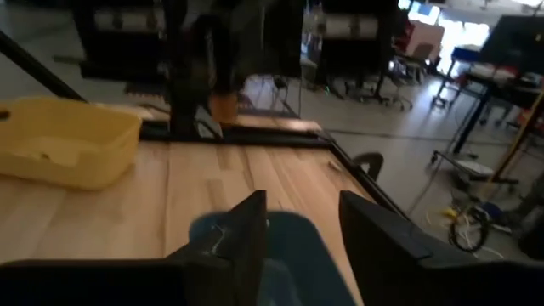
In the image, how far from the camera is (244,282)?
69mm

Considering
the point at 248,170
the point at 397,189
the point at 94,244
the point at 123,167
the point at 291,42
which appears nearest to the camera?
the point at 291,42

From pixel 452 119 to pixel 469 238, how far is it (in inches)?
135.81

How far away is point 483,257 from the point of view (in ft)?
5.542

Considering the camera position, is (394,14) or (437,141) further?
(437,141)

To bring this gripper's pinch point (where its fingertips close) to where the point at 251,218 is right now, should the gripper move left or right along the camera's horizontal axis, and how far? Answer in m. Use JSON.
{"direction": "left", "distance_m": 0.017}

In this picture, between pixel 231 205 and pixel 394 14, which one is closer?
pixel 394 14

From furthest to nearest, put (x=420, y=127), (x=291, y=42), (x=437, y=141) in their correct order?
(x=420, y=127)
(x=437, y=141)
(x=291, y=42)

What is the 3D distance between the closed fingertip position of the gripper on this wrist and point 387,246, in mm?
45

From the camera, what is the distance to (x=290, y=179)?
0.551 meters

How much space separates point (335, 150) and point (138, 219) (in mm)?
468

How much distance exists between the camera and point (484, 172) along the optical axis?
96.23 inches

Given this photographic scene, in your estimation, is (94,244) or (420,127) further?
(420,127)

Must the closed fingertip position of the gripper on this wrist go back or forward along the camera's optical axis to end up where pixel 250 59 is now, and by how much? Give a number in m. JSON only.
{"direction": "forward", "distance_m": 0.020}

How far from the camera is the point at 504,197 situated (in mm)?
2366

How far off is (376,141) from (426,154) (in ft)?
1.807

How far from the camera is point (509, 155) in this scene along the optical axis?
2.275 m

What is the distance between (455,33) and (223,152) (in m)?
5.385

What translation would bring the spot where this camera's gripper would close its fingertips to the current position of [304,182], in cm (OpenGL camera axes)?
(4.9, -3.8, -44.6)

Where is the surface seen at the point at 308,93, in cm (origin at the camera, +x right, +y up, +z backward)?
(51.0, 91.0, -418.1)

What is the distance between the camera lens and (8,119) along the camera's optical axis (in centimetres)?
41.9

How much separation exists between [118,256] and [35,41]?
159.34 inches

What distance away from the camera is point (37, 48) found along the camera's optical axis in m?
2.942

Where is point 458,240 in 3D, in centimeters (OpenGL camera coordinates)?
(115.2, -54.7, -171.5)

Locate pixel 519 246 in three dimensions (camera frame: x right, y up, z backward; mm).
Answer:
(1661, -632, -1854)

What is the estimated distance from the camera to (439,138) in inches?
140.51

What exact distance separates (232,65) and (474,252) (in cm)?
199.7
